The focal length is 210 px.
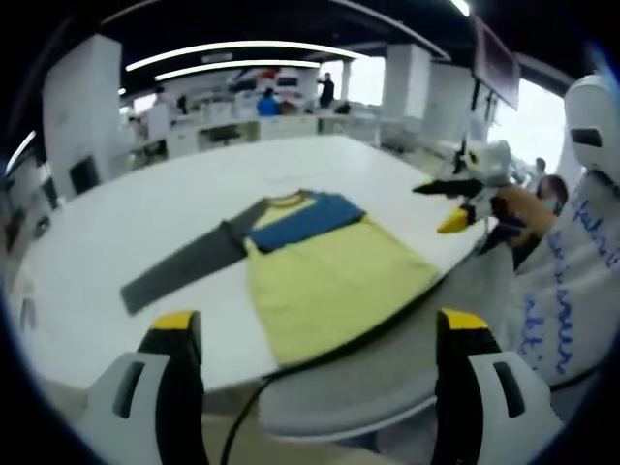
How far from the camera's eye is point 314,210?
1.823 feet

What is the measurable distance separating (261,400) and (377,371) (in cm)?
17.0

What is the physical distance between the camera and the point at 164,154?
2897 mm

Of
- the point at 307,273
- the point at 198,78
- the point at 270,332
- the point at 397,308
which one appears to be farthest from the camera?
the point at 198,78

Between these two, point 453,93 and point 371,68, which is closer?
point 453,93

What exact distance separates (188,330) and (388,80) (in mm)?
5196

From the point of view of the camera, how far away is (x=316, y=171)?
2.617ft

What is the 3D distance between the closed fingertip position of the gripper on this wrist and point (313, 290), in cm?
23.6

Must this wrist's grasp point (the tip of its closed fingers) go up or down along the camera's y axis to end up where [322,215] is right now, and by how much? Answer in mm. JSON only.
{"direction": "up", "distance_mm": 81}

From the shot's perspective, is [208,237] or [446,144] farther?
[446,144]

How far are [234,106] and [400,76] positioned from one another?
3.577 meters

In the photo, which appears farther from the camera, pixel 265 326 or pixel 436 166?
pixel 436 166

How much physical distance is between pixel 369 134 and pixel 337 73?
4588 millimetres

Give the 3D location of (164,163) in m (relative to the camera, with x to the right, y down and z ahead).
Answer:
(-0.871, -0.363, 0.897)

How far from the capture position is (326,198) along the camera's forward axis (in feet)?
2.027

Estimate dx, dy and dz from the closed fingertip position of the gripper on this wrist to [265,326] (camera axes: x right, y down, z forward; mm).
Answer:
(-77, 105, 163)

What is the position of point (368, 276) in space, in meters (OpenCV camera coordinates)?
(0.100, 0.096, 0.385)

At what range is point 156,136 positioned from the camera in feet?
5.507

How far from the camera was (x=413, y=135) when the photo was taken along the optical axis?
306.5 centimetres

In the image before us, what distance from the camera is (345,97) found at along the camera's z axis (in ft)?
18.348

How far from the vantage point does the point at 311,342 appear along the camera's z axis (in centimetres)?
27.3

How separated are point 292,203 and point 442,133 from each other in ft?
17.118

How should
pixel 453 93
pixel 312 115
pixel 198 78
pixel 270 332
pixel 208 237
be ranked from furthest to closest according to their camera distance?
1. pixel 198 78
2. pixel 453 93
3. pixel 312 115
4. pixel 208 237
5. pixel 270 332

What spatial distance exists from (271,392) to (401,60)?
16.913 feet

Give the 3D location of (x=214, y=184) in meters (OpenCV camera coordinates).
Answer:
(-0.371, -0.154, 0.673)

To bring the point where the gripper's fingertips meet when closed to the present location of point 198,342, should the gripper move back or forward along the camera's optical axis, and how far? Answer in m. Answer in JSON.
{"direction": "back", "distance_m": 0.045}

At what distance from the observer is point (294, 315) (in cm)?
31.0
